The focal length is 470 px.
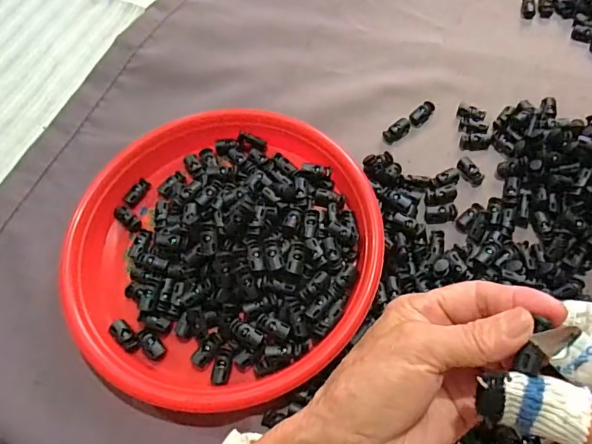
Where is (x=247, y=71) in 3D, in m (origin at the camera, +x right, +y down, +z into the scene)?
(-0.049, -0.157, 0.495)

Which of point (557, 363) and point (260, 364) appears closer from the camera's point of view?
point (557, 363)

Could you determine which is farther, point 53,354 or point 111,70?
point 111,70

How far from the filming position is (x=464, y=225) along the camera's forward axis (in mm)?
402

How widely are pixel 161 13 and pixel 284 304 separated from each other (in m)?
0.37

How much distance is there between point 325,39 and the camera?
51.2 cm

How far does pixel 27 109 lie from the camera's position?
50.6cm

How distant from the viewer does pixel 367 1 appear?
53.5cm

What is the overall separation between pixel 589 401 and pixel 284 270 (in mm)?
234

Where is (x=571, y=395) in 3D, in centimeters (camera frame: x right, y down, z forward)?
(11.3, 7.1, 18.6)

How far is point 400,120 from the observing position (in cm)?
45.2

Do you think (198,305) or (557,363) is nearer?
(557,363)

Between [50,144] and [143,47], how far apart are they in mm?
141

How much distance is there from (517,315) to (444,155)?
0.26 meters

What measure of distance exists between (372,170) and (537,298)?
237 mm

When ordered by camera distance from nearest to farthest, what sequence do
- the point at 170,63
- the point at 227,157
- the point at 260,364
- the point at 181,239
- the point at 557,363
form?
the point at 557,363
the point at 260,364
the point at 181,239
the point at 227,157
the point at 170,63

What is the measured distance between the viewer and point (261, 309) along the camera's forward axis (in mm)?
372

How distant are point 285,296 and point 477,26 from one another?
1.220 feet

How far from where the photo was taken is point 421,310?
23.3cm

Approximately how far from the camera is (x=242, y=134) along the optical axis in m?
0.45

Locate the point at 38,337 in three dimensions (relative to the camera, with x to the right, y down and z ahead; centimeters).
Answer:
(-21.0, 9.5, 41.0)

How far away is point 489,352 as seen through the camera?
0.20 metres

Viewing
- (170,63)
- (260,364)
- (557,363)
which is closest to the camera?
(557,363)
